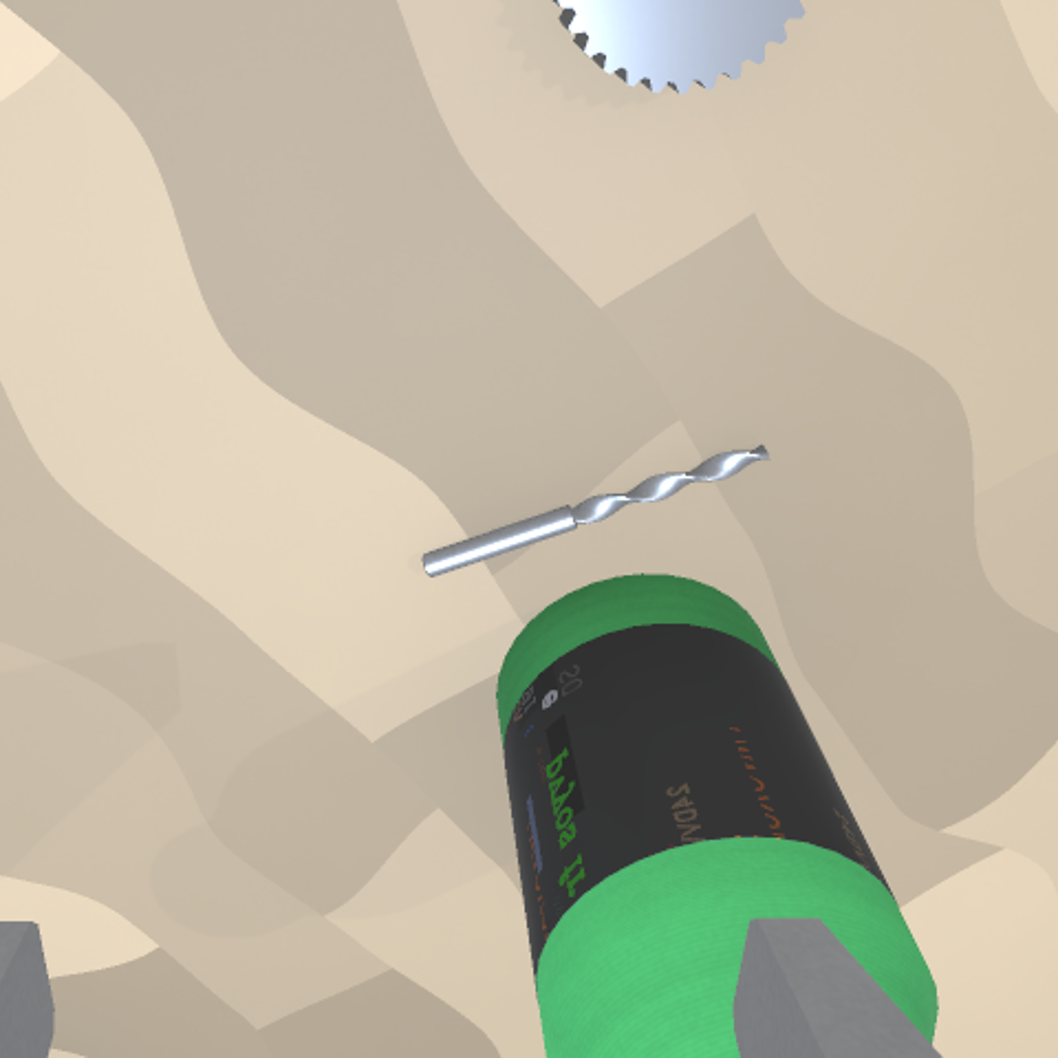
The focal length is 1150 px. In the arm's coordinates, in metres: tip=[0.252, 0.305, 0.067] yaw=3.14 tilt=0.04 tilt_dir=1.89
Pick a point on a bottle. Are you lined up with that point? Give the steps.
Bottle: pixel (675, 821)
Going straight down, the gripper lands at: (388, 464)
Offset right in the picture ~ 0.036 m
Offset up in the picture ~ -0.023 m
Picture right, in the arm's axes = (cos(yaw), sin(yaw)) = (cos(3.14), sin(3.14)) = (-1.000, 0.002)
Picture up, in the arm's axes = (-sin(yaw), cos(yaw)) = (-0.002, -1.000)
Move = offset right * picture right + offset up * picture up = 0.036 * (-1.000, 0.002) + (-0.023) * (-0.002, -1.000) = (-0.036, 0.023) m
Target = tip + move = (0.252, 0.305) + (-0.036, 0.023) = (0.216, 0.328) m
Length of the move = sqrt((-0.036)**2 + 0.023**2) = 0.043 m
Lined up (within 0.02 m)? 0.043 >= 0.02, so no
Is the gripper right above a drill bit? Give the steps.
Drill bit: pixel (583, 514)
Going straight down, the gripper lands at: (388, 464)
Offset right in the picture ~ 0.032 m
Offset up in the picture ~ -0.008 m
Picture right, in the arm's axes = (cos(yaw), sin(yaw)) = (cos(3.14), sin(3.14)) = (-1.000, 0.002)
Picture up, in the arm's axes = (-sin(yaw), cos(yaw)) = (-0.002, -1.000)
Move = offset right * picture right + offset up * picture up = 0.032 * (-1.000, 0.002) + (-0.008) * (-0.002, -1.000) = (-0.032, 0.008) m
Target = tip + move = (0.252, 0.305) + (-0.032, 0.008) = (0.220, 0.313) m
Length of the move = sqrt((-0.032)**2 + 0.008**2) = 0.033 m
Lined up (within 0.02 m)? 0.033 >= 0.02, so no
